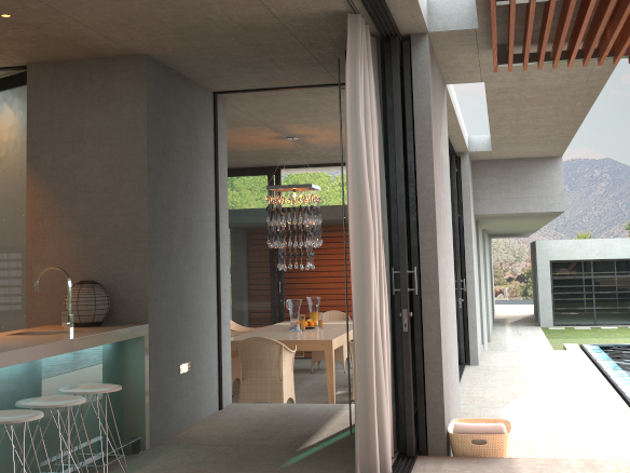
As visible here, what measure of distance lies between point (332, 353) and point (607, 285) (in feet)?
73.9

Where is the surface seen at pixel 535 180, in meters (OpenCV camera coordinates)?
(3.70, -0.94, 16.08)

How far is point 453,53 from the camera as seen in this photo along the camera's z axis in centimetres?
756

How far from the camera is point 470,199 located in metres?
15.0

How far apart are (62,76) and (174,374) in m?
2.52

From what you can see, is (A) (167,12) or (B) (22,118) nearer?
(A) (167,12)

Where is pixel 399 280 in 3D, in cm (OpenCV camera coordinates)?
(59, 30, 678)

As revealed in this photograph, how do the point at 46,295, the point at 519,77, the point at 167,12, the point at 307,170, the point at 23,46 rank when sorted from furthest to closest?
1. the point at 307,170
2. the point at 519,77
3. the point at 46,295
4. the point at 23,46
5. the point at 167,12

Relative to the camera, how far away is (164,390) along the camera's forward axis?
24.5 feet

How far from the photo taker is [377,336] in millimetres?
6174

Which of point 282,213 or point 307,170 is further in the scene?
point 307,170

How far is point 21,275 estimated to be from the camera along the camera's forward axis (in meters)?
7.69

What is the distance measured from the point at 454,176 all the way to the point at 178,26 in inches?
352

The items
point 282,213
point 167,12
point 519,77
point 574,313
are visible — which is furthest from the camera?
point 574,313

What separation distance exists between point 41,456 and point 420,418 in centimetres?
256

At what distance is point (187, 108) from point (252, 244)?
27.1 feet

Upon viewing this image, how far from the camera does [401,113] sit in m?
6.97

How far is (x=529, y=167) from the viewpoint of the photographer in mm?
16109

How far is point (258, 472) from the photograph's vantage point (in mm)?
6261

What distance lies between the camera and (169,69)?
7.75 m

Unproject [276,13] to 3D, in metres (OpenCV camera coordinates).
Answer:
(-0.25, -1.46, 6.14)

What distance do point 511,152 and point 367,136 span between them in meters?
9.36

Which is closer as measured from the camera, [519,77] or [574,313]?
[519,77]
